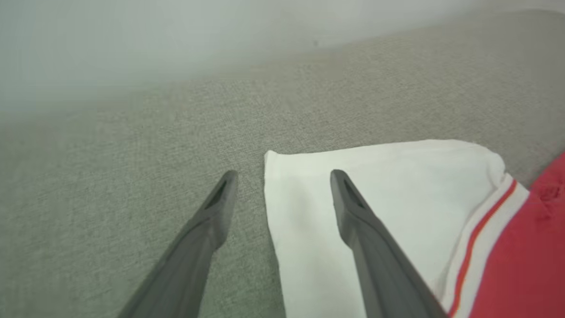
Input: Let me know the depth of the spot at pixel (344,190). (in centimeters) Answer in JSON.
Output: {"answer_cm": 9.1}
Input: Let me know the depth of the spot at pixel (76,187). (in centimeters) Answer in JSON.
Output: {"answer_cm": 12.4}
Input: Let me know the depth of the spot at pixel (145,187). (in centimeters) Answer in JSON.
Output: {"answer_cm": 12.8}
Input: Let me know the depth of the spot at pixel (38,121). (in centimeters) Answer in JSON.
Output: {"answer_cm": 15.9}
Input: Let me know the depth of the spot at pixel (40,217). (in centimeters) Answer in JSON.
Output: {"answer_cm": 11.2}
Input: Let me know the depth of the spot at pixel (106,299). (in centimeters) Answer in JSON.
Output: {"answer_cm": 9.5}
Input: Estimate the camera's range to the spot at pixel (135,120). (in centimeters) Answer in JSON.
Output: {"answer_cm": 16.4}
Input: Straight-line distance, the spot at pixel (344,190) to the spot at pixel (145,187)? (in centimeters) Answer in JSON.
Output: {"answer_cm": 10.7}
